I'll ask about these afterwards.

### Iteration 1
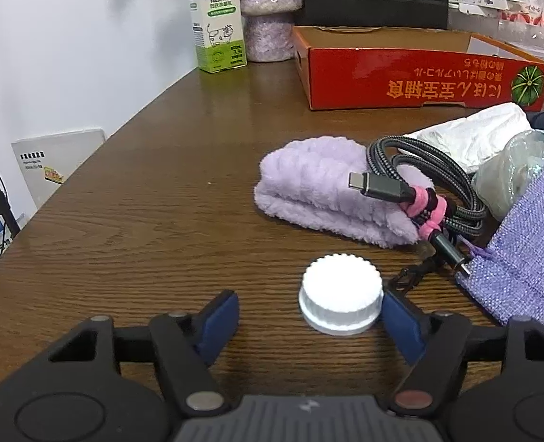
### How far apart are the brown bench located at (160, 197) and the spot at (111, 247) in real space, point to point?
Looks like 6.1 centimetres.

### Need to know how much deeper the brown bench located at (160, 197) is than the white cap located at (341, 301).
The gap is 11.6 centimetres.

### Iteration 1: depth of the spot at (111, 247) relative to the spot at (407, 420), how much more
Depth difference is 16.9 centimetres.


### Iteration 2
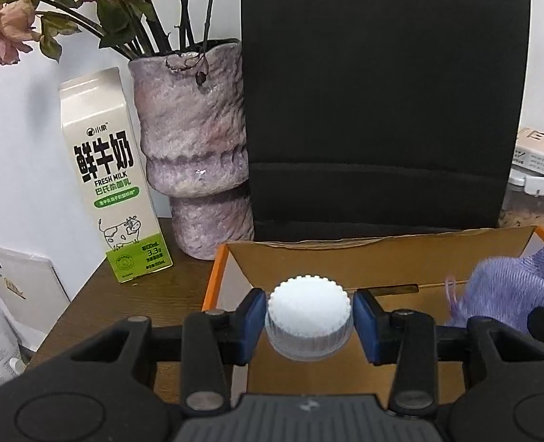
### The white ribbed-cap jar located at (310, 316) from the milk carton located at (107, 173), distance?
Somewhere around 28.0 centimetres.

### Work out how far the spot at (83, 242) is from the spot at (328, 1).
Roughly 61.6 centimetres.

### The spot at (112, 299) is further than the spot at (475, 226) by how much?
by 6.2 centimetres

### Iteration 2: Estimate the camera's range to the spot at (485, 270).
Looks like 19.7 centimetres.

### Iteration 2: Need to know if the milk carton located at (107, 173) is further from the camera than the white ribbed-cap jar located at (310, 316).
Yes.


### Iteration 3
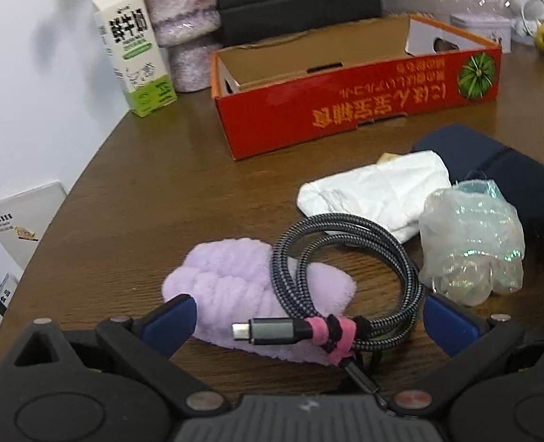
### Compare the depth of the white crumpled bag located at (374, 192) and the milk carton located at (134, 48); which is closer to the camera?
I'd say the white crumpled bag.

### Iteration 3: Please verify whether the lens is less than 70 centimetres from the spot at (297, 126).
Yes.

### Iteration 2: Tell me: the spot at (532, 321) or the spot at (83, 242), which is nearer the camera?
The spot at (532, 321).

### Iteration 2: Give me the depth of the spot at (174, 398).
It's 26.2 centimetres away.

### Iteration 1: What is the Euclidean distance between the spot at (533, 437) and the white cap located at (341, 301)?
The distance is about 11.3 centimetres.

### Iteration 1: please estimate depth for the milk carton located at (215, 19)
The depth is 52.7 centimetres.

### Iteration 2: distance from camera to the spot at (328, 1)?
That's 25.1 centimetres.

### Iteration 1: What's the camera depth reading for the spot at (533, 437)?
I'd say 3.9 centimetres.

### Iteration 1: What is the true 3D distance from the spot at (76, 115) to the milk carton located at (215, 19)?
I get 56.5 centimetres.

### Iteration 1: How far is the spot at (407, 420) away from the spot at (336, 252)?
Around 14.7 centimetres.

